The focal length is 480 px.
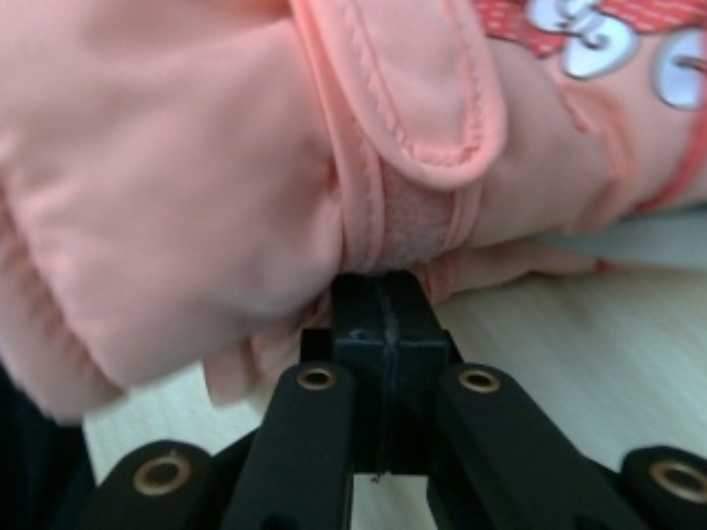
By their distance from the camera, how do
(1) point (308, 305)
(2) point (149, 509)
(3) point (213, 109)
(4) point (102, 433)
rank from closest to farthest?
(2) point (149, 509), (3) point (213, 109), (1) point (308, 305), (4) point (102, 433)

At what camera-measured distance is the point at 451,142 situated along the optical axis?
7.6 cm

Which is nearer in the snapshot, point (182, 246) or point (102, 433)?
point (182, 246)

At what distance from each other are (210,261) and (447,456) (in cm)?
4.6

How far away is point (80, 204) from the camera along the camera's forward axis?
0.07 meters

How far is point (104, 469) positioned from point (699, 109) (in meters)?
0.17

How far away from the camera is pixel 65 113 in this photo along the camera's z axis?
66mm

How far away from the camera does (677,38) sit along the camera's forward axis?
0.10 m

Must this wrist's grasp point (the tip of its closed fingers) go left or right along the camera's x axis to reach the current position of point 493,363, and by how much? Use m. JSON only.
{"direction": "right", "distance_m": 0.034}

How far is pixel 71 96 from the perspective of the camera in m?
0.07

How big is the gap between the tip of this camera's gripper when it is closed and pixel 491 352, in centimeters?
3.8

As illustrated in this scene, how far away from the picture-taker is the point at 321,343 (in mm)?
87

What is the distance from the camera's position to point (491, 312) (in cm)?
12.8

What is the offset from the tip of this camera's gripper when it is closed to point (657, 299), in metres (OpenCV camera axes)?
(0.074, 0.002, 0.011)

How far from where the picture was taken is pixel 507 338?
4.91 inches

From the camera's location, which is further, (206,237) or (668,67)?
(668,67)

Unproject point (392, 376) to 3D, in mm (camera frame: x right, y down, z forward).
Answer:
(6, 17, 76)

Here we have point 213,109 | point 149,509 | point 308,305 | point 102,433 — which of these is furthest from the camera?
point 102,433

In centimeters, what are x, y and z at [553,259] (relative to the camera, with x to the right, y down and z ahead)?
(5.1, -0.1, 12.8)

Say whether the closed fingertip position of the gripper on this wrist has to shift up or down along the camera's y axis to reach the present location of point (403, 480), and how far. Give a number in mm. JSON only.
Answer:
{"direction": "down", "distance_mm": 36}

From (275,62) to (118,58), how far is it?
2.3cm

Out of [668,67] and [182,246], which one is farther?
[668,67]

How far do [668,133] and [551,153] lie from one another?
0.03 meters

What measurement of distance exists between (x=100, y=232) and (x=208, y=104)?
25 mm

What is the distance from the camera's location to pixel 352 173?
0.07 metres

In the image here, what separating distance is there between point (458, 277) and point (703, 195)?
0.05 metres

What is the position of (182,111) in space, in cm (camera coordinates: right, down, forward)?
(-2.5, -2.3, 6.9)
